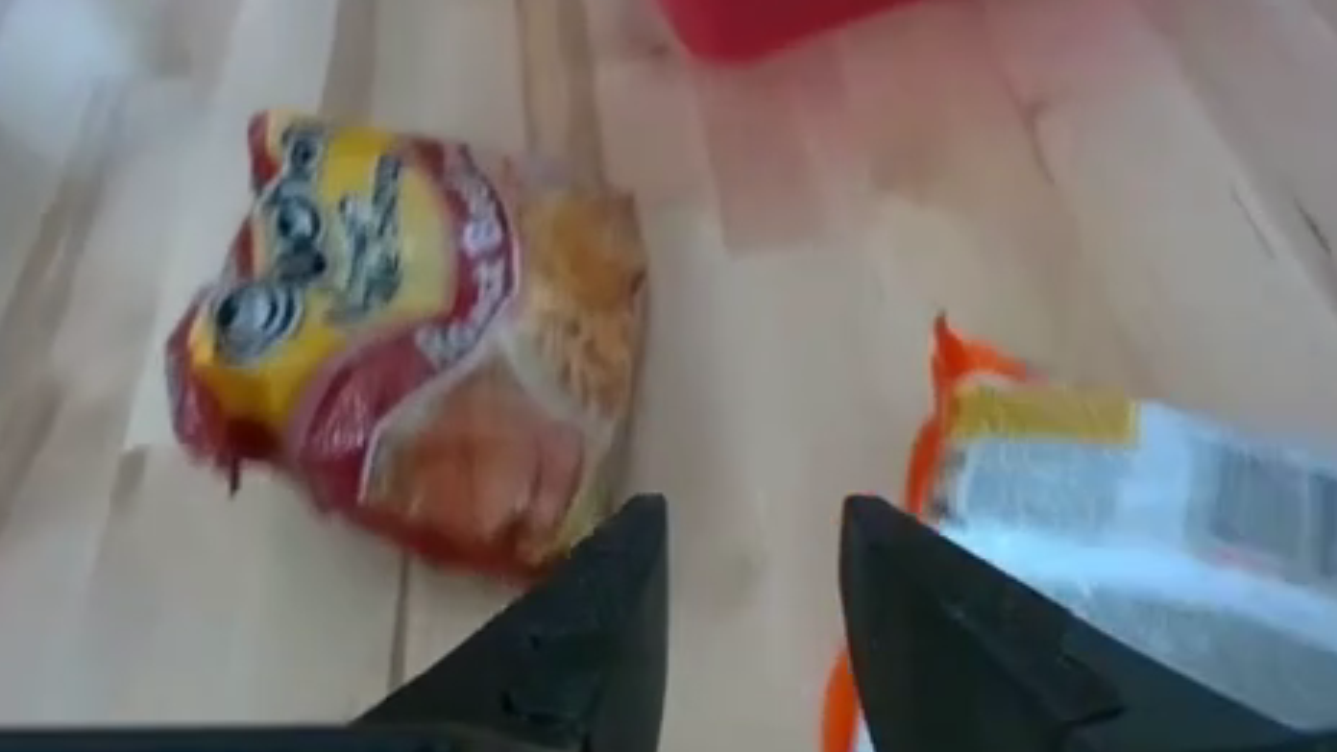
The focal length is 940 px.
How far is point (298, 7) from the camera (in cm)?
36.5
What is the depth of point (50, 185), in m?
0.331
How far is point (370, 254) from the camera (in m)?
0.213
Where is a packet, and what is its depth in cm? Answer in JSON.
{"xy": [404, 350], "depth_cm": 20.2}
